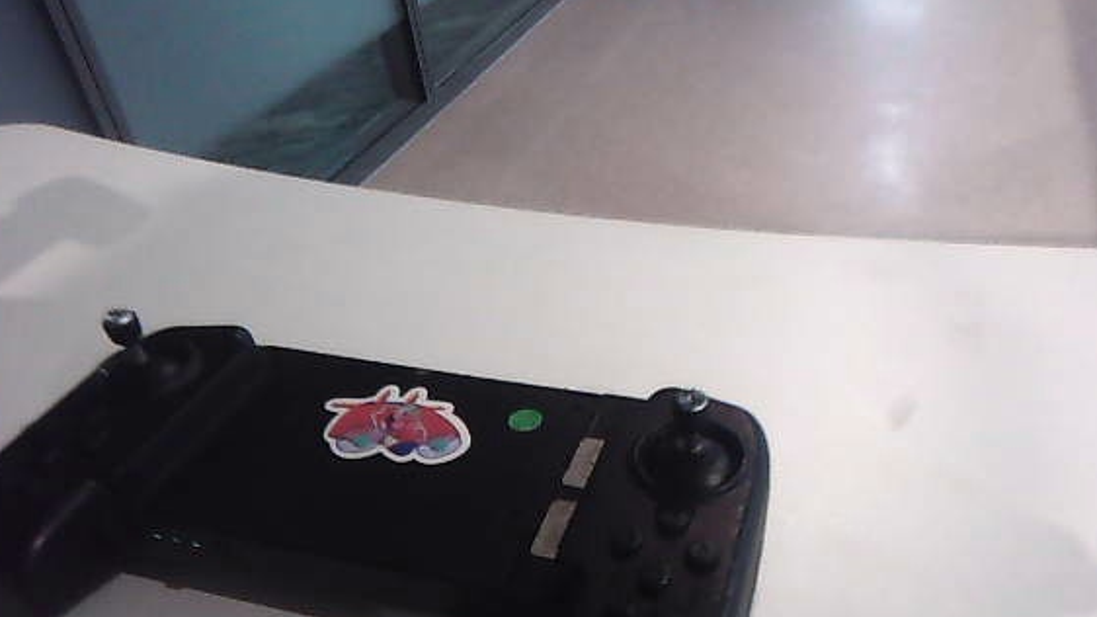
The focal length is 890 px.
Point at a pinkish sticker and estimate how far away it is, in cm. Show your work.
Pixel: (410, 426)
Edges: (329, 419), (468, 428)
Apparent size = √((468 − 329)² + (428 − 419)²) = 139 px
Real size ≈ 4.3 cm
Depth = focal length × real size / apparent size = 890 × 4.3 / 139 = 27.5 cm
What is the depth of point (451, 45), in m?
2.331
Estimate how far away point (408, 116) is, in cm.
215.9
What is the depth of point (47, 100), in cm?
126.5
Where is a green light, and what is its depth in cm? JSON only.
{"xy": [524, 420], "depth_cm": 26.2}
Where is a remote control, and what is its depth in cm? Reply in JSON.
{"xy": [588, 524], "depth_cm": 21.6}
